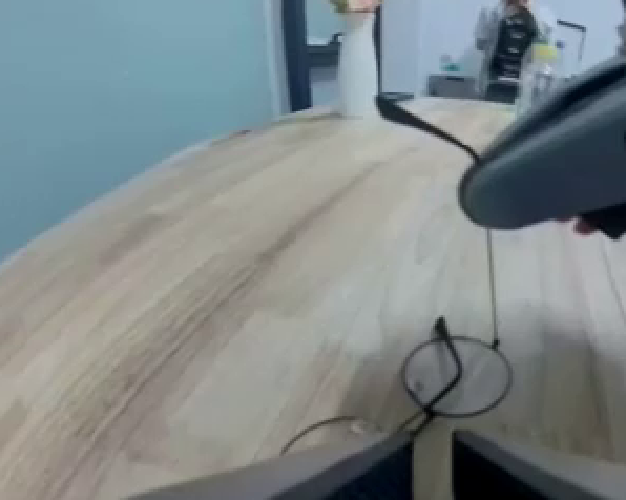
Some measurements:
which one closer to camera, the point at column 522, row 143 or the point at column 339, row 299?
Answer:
the point at column 522, row 143
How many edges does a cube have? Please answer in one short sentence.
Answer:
A cube has twelve edges.
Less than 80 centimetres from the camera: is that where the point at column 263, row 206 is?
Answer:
yes
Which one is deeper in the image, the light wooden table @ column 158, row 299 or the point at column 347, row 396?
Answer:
the light wooden table @ column 158, row 299
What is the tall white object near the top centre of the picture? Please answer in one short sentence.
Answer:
It is a white vase.
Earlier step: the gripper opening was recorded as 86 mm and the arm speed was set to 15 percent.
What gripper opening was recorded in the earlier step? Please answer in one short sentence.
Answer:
The recorded gripper opening was 86 mm.
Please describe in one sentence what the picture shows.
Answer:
The picture shows a pair of thin-framed round eyeglasses at a light wooden table, with a grey device at the right, a white vase and a bottle farther back, and a pale blue wall on the left.
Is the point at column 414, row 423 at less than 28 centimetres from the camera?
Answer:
yes
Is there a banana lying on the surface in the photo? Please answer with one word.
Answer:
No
